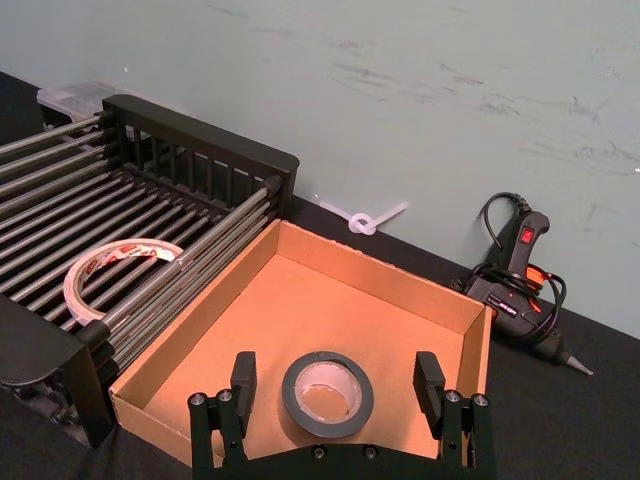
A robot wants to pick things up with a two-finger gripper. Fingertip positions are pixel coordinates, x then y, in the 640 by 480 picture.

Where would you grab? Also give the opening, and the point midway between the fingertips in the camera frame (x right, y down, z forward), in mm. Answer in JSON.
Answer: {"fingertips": [[266, 384], [381, 428]], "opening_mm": 82, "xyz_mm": [0, 108, 264]}

